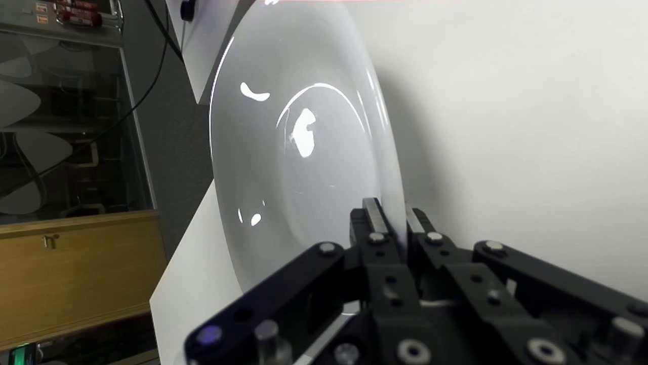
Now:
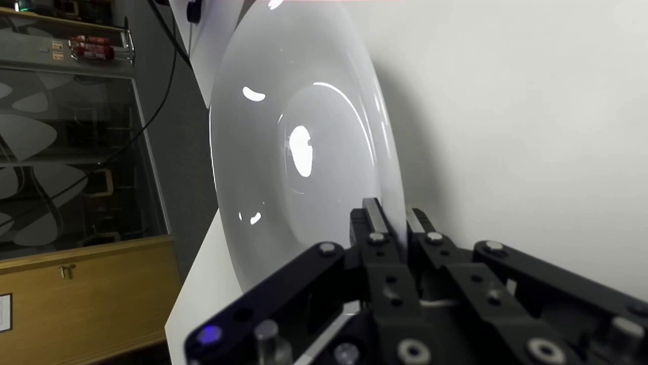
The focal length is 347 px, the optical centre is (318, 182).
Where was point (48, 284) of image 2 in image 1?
[30, 253]
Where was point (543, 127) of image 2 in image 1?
[466, 163]
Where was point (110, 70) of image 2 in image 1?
[97, 38]
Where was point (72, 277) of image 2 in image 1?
[55, 247]
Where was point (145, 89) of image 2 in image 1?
[134, 60]
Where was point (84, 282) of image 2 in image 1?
[67, 253]
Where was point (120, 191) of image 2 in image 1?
[105, 163]
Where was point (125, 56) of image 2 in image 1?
[113, 23]
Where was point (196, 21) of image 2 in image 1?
[189, 20]
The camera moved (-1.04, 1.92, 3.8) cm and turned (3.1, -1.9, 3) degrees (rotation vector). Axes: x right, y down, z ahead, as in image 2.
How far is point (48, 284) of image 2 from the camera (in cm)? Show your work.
Same point in image 1: (30, 253)
Lens distortion: small
Corrected for the turn = (30, 253) rotated by (-3.1, 1.9, -3) degrees = (50, 285)
Disparity in x = 50 - 48 = 2 px, too small to triangulate
Depth ≈ 302.2 cm
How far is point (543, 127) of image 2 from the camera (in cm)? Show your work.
Same point in image 1: (466, 163)
Lens distortion: small
Corrected for the turn = (466, 163) rotated by (-3.1, 1.9, -3) degrees = (479, 174)
Disparity in x = 479 - 543 = -64 px
Pixels from centre = 479 - 318 = 161 px
Depth = (focal length · move right - pixels from centre · move ahead) / disparity = (347 · (-1.04) - 161 · 3.8) / (-64) = (-360.88 - 611.8) / (-64) = -972.68 / (-64) = 15.2 cm
